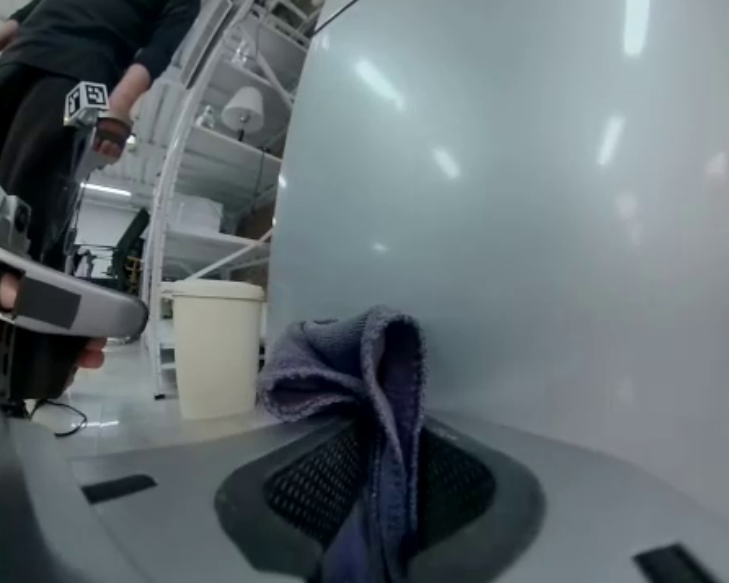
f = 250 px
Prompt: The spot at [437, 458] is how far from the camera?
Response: That's 0.074 meters.

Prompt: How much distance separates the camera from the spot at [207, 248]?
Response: Estimated at 1.049 meters.

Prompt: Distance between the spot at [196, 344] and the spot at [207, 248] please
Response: Roughly 0.608 meters.

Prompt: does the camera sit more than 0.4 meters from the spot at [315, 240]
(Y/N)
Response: N.

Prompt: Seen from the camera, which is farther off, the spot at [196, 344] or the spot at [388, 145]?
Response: The spot at [196, 344] is further.

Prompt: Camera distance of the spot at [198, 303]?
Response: The camera is 0.616 meters from the spot at [198, 303].

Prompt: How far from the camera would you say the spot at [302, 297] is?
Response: Somewhere near 0.178 meters.

